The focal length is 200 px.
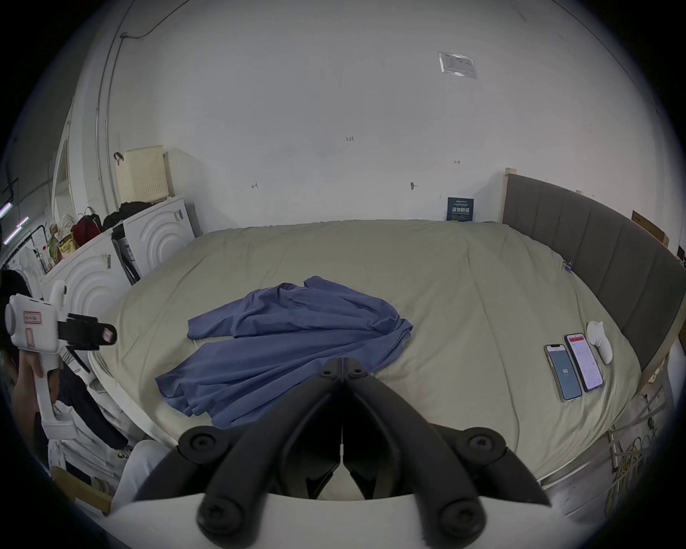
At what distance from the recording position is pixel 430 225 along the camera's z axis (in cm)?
94.2

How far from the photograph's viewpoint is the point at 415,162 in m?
0.983

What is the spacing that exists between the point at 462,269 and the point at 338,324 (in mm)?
427

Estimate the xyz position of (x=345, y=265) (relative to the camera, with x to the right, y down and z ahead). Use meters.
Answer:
(0.007, -0.032, 0.654)

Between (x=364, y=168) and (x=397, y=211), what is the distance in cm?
31.8

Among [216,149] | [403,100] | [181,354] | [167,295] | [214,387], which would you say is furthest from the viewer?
[216,149]

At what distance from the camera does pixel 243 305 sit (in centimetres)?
47.2

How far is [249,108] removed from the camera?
0.899 meters

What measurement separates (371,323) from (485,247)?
0.610 m

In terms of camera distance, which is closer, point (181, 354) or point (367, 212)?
point (181, 354)

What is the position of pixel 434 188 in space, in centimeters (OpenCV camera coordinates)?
(53.1, -50.1, 104.1)

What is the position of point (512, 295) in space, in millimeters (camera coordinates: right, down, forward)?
(464, 57, 429)

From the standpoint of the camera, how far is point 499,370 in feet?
0.908

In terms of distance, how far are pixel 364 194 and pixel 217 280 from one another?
2.943 feet

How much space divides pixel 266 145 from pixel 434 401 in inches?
55.21

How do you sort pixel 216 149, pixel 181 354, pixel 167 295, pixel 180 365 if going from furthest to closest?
pixel 216 149 → pixel 167 295 → pixel 181 354 → pixel 180 365

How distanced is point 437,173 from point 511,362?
3.472 feet

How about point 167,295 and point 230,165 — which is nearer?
point 167,295

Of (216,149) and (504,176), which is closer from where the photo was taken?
(504,176)

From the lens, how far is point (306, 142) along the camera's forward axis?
100.6 cm

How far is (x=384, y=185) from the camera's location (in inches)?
42.56

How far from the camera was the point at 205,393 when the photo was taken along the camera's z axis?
0.894 feet

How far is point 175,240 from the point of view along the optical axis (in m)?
1.106
